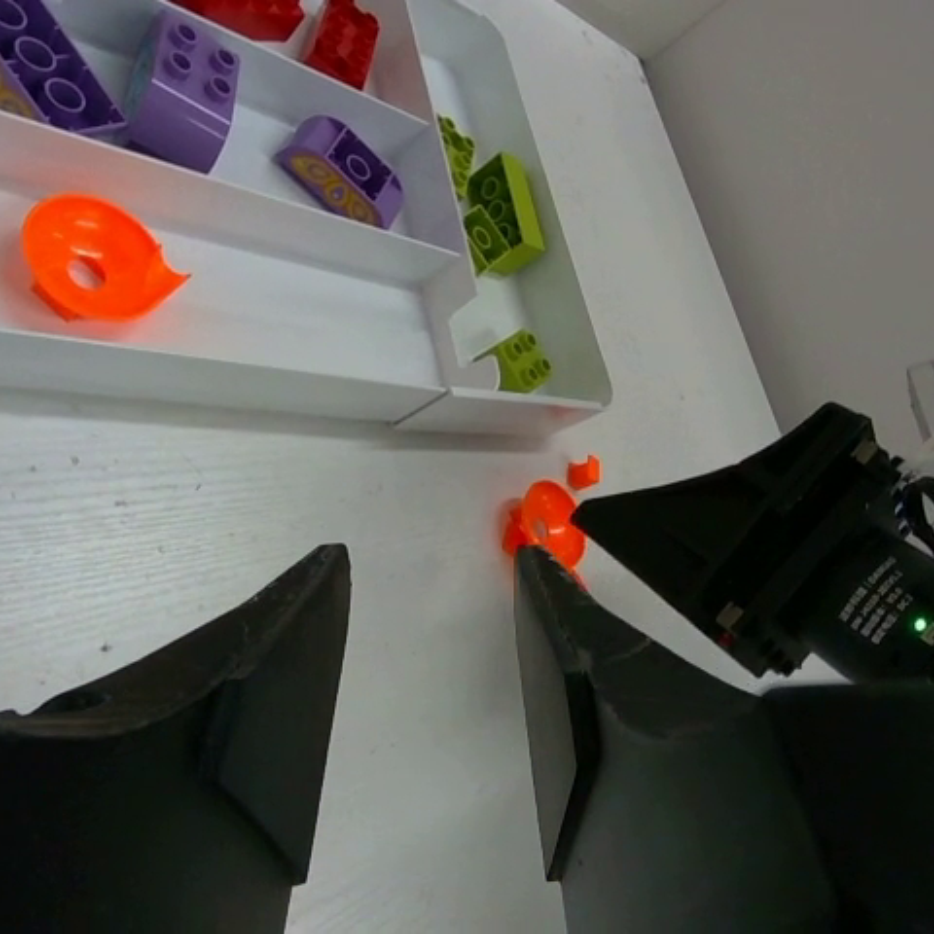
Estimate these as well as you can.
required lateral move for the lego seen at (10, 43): Left
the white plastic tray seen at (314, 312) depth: 343mm
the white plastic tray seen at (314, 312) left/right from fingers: Left by 64mm
